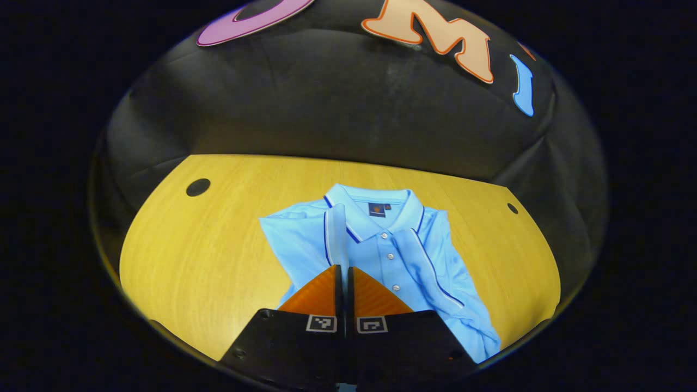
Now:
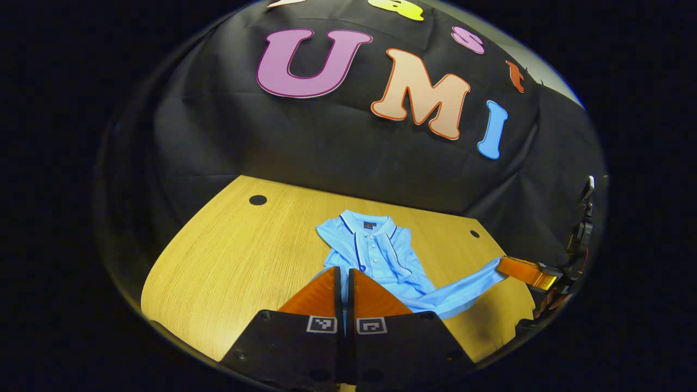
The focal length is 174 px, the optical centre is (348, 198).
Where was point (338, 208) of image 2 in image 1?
[323, 183]
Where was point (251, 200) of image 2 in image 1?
[189, 189]
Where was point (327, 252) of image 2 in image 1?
hidden
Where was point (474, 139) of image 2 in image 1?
[506, 90]
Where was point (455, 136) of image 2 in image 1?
[489, 79]
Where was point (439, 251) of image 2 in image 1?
[484, 244]
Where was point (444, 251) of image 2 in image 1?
[488, 243]
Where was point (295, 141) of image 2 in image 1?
[243, 87]
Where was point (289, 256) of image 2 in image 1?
[234, 294]
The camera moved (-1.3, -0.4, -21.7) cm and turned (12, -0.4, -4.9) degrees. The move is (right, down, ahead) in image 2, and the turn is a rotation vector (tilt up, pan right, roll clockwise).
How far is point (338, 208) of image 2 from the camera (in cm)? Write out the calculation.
Match in image 1: (323, 183)
Lens distortion: small
With the camera's turn undone = (323, 183) rotated by (-12, 0.4, 4.9) degrees = (324, 217)
Parallax in x = 324 - 338 = -14 px
Pixels from centre = 324 - 348 = -24 px
Depth = (focal length × move right - pixels from centre × move ahead) / parallax = (174 × (-1.3) - (-24) × (-21.7)) / (-14) = (-226.2 - 520.8) / (-14) = -747 / (-14) = 53.4 cm
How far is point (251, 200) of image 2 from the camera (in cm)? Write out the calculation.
Match in image 1: (189, 189)
Lens distortion: too large to triangulate
Depth by eye ≈ 44.7 cm
